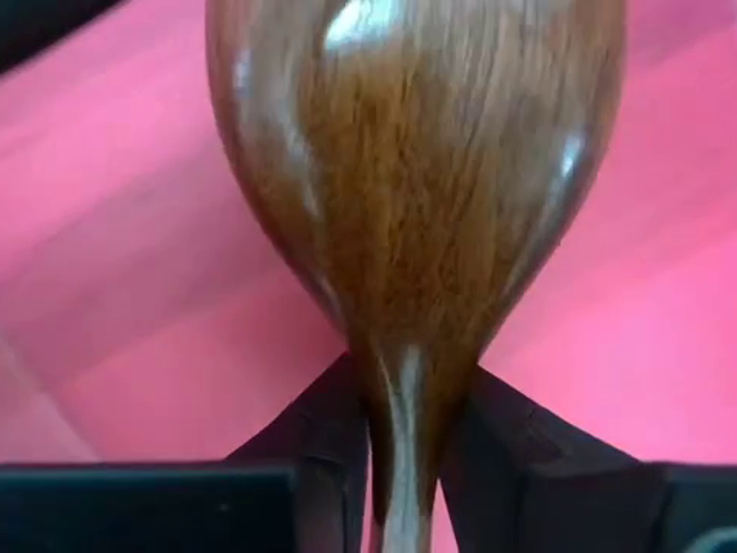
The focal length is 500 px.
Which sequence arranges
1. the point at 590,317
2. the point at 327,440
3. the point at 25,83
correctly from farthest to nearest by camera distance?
the point at 590,317
the point at 25,83
the point at 327,440

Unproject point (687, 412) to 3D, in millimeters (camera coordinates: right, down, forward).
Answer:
(81, 35, 128)

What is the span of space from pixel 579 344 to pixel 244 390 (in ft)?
0.259

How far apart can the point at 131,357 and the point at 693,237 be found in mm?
130

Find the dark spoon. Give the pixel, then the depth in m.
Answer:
(415, 200), 0.070 m

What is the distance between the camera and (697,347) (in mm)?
124

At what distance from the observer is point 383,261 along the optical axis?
7.3 cm

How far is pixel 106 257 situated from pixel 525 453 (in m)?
0.086

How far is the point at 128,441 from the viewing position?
10.9cm

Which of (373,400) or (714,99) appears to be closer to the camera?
(373,400)

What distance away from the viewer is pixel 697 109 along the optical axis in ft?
0.363

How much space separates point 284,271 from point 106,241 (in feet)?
0.119

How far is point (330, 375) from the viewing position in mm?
87

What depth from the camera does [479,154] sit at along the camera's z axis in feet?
0.227

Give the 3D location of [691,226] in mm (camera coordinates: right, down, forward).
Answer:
(75, -12, 117)

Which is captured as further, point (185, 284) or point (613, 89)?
point (185, 284)

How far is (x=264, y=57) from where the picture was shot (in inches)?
2.68

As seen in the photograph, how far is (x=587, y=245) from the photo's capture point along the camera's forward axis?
0.374ft
